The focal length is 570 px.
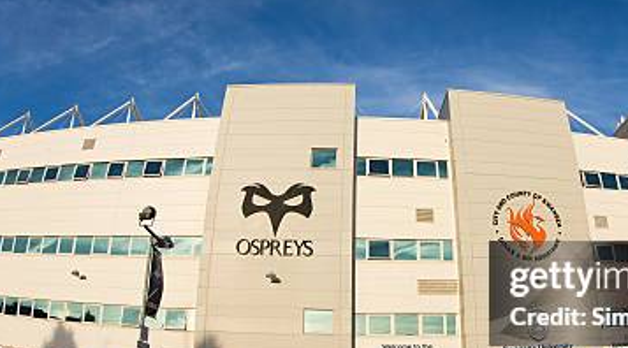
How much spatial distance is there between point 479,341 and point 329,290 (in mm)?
8957

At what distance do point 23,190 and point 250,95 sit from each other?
19.1 m

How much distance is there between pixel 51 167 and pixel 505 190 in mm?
31708

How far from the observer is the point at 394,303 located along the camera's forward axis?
32240 mm

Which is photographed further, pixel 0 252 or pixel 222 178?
pixel 0 252

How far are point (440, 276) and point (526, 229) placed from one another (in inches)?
242

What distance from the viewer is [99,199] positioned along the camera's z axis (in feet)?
131

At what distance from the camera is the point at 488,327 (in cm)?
3124

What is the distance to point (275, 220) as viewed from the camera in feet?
111

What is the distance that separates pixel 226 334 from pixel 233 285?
277 cm

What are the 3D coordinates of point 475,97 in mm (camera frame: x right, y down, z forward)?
(10548, -4987, 36205)

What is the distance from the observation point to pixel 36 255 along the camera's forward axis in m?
41.8

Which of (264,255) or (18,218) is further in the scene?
(18,218)

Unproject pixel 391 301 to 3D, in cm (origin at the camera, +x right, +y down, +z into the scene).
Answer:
(448, 734, 3224)

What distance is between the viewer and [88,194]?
40.5m

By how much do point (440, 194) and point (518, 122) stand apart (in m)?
7.41

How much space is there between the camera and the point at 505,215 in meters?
33.2

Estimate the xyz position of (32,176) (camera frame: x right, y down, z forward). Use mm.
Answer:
(-20023, 261, 44375)

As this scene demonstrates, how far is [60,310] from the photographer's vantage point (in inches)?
1569

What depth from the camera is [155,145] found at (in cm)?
3941
